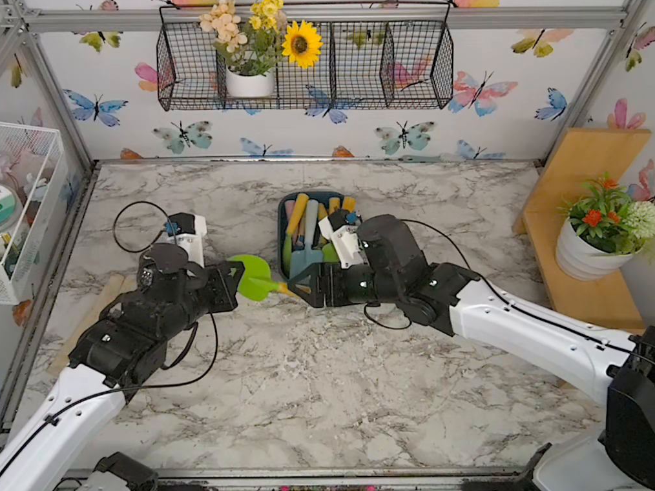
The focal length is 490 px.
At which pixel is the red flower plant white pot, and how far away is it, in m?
(599, 233), 0.832 m
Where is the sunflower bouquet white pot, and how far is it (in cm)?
(252, 40), 88.0 cm
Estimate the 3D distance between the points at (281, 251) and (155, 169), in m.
0.442
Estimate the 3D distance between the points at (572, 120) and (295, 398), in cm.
89.4
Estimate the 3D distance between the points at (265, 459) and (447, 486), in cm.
29.7
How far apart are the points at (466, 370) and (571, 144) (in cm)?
45.7
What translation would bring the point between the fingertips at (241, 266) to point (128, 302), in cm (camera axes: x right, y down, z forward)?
-10.8, 1.8, -20.0
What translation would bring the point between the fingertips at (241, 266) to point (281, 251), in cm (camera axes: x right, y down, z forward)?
5.6, -0.3, 23.0
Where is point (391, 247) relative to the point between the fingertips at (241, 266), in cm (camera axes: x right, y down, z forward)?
20.8, -4.1, -14.1
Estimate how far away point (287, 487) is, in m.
0.784
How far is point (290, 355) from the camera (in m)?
0.917
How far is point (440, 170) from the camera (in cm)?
122.7
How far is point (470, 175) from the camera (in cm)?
121.7
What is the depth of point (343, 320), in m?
0.964
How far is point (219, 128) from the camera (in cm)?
120.4
